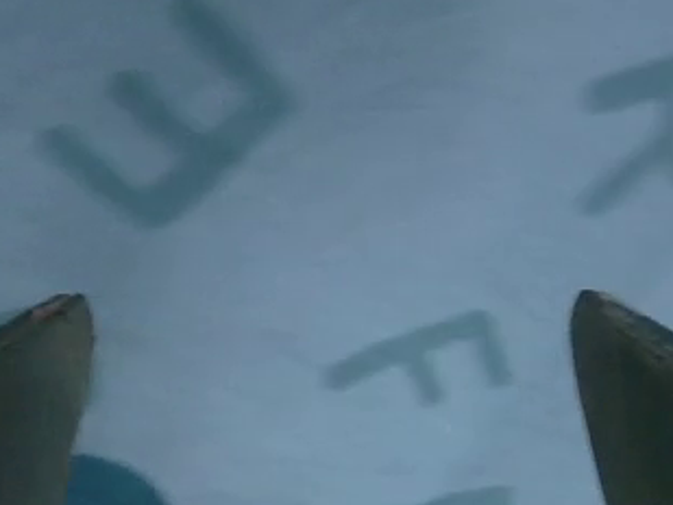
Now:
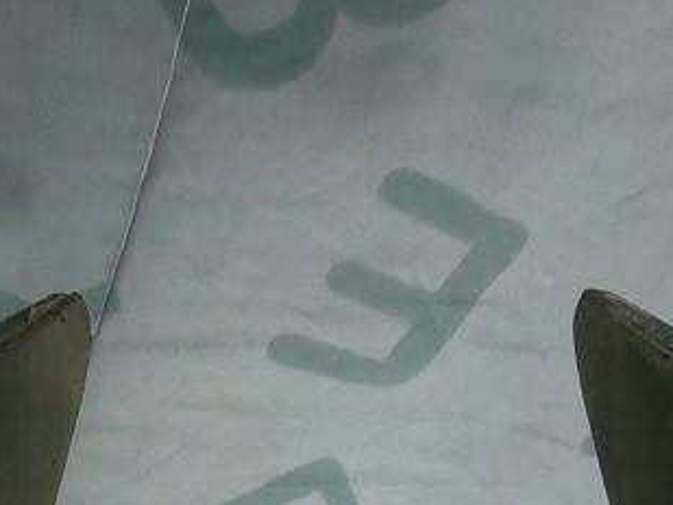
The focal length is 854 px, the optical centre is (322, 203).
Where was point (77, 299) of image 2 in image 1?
moved
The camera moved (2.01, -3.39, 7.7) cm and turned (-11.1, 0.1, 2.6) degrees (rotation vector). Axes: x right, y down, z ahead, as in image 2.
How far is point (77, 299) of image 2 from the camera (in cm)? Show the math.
Match in image 1: it moved, so can't triangulate
Depth ≈ 14.5 cm
